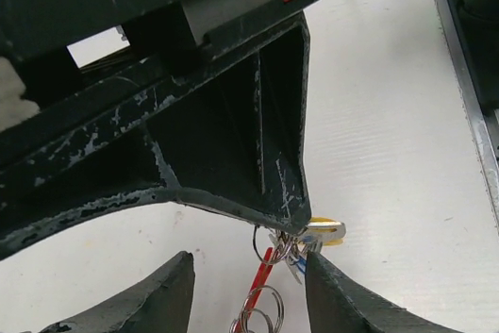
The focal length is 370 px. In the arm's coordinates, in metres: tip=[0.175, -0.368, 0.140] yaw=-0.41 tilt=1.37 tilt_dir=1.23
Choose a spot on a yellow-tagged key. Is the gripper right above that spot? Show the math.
Yellow-tagged key: at (325, 231)
Spot straight below the gripper: (250, 259)
Error right in the image ≈ 0.029 m
Error up in the image ≈ 0.018 m
Image right, in the arm's axes = (cos(yaw), sin(yaw)) = (cos(-0.41), sin(-0.41)) = (0.917, -0.399)
Image up, in the arm's axes = (-sin(yaw), cos(yaw)) = (0.399, 0.917)
Move = error right * image right + error up * image up = 0.029 * (0.917, -0.399) + 0.018 * (0.399, 0.917) = (0.034, 0.005) m
Target = tip + move = (0.175, -0.368) + (0.034, 0.005) = (0.209, -0.363) m
Length of the move = sqrt(0.034^2 + 0.005^2) = 0.034 m
Lined up (within 0.02 m)? 0.034 >= 0.02, so no
